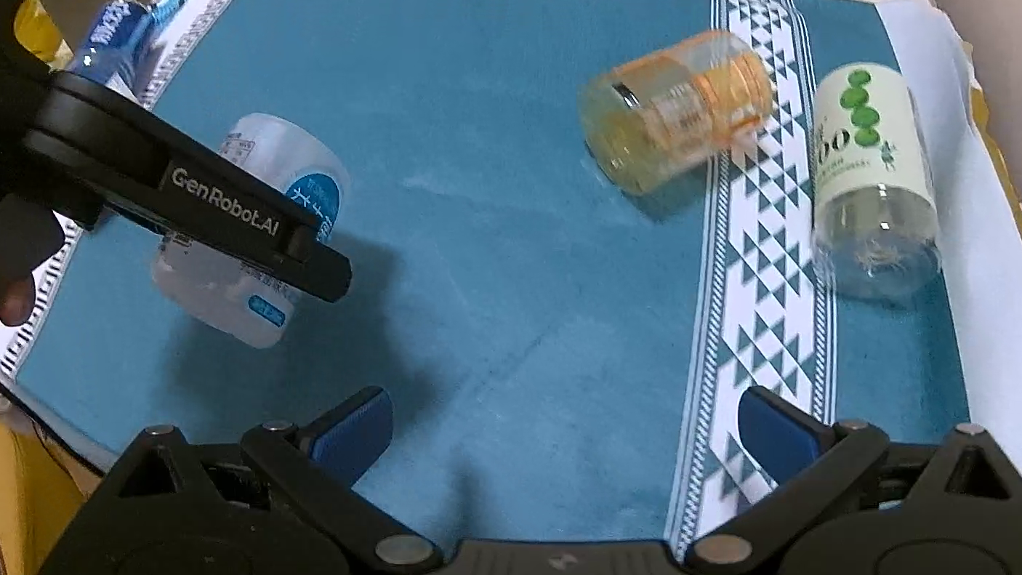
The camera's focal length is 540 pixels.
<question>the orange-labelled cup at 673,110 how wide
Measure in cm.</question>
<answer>6 centimetres</answer>
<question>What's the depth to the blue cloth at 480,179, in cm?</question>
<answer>27 centimetres</answer>
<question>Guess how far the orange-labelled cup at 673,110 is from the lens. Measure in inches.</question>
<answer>9 inches</answer>
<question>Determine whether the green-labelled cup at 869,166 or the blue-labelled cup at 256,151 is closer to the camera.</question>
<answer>the blue-labelled cup</answer>
